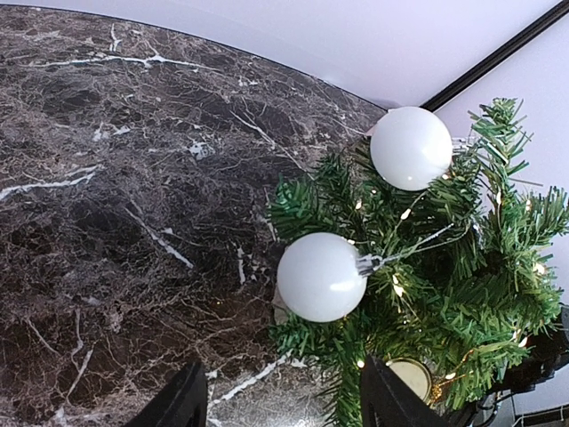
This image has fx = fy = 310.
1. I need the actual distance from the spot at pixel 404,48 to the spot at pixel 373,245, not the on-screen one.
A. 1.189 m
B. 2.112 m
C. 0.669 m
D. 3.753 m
C
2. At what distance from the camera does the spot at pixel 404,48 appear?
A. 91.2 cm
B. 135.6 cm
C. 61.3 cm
C
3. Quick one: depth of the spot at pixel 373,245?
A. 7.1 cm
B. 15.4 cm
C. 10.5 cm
B
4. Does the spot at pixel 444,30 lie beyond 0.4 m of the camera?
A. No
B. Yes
B
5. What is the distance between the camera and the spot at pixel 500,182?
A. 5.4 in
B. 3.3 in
A
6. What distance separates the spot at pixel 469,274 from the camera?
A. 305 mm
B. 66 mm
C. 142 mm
C
